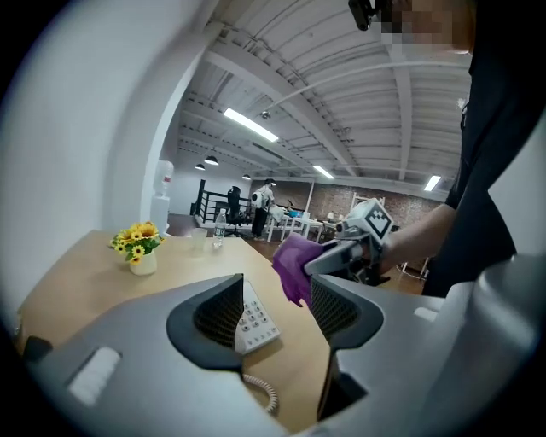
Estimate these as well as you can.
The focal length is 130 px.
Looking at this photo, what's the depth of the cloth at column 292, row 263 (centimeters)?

20.5cm

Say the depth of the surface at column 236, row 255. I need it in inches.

27.5in

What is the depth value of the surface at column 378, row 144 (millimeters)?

2248mm

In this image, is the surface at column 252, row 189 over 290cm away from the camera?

yes

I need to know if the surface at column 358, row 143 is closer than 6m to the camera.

yes

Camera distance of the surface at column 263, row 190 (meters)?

3.126m

